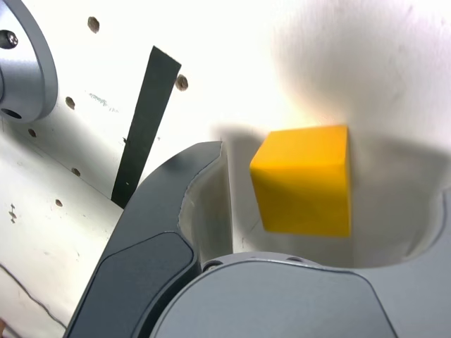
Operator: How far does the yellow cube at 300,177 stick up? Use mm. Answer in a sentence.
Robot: It's 41 millimetres tall.
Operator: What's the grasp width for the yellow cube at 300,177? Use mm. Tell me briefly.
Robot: Something like 40 millimetres.
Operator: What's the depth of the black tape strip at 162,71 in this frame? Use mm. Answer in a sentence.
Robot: The depth is 161 millimetres.
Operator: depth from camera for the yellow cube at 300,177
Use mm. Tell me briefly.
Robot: 115 millimetres, roughly.
